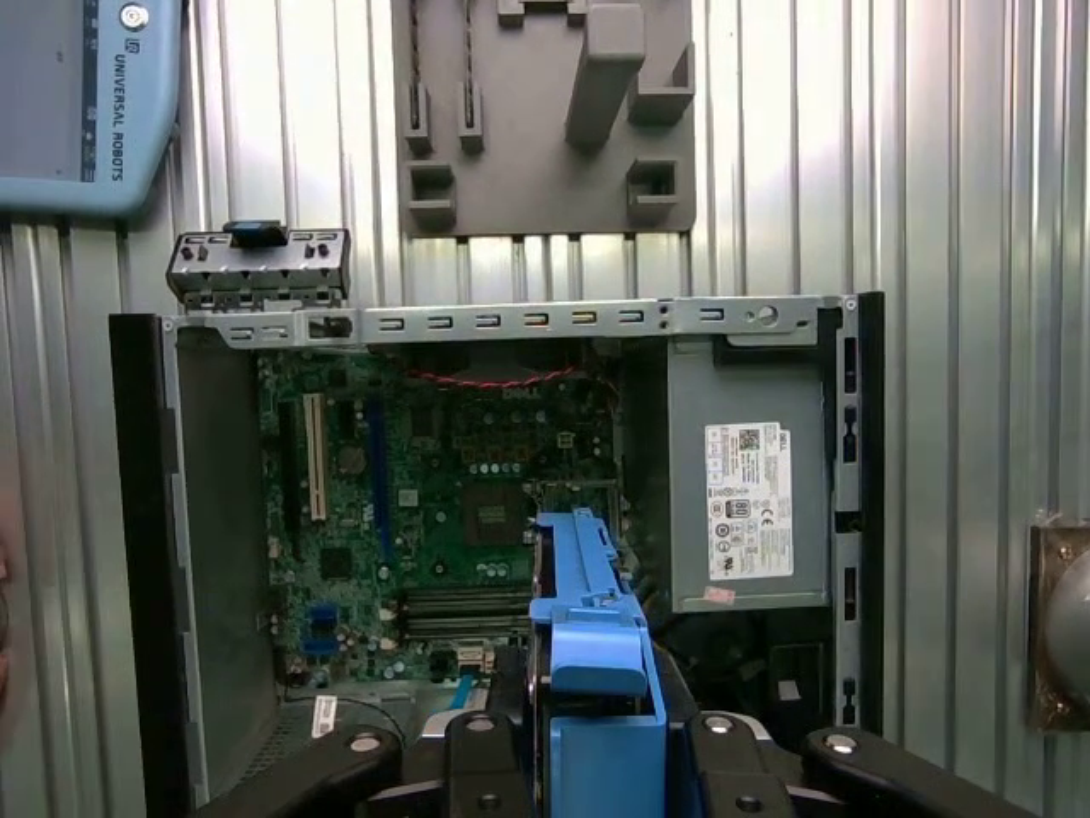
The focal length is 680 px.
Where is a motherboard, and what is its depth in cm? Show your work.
Location: (445, 495)
Edges: (266, 519), (619, 509)
Span in the image = √((619 - 266)² + (519 - 509)²) = 353 px
Actual span ≈ 24.4 cm
Depth = focal length · actual span / span in the image = 680 · 24.4 / 353 = 47.0 cm
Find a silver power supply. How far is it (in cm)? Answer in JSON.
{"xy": [750, 495], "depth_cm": 33.3}
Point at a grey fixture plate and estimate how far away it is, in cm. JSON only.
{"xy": [545, 111], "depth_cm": 46.4}
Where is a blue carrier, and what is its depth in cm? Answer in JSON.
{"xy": [588, 667], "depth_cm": 12.0}
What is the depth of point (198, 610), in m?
0.325
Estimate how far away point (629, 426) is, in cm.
44.8
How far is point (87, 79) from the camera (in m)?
0.430
